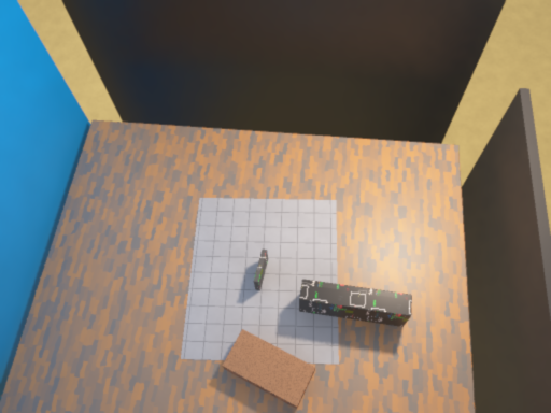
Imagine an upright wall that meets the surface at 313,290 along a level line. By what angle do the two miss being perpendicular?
Around 0°.
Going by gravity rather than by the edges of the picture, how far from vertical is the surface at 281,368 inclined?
Around 90°.
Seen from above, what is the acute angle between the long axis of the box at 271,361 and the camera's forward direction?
Around 58°.
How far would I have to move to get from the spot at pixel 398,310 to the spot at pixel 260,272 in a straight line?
Around 28.5 cm.
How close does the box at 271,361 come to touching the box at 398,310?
Around 9.4 cm.
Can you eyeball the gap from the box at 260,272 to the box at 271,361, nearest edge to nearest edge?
Around 9.6 cm.
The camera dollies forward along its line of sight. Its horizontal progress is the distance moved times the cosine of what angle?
Around 63°.
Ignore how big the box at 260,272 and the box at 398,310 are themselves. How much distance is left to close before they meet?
Around 8.8 cm.
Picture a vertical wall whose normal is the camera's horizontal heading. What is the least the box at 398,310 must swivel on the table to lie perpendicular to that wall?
Around 77°.
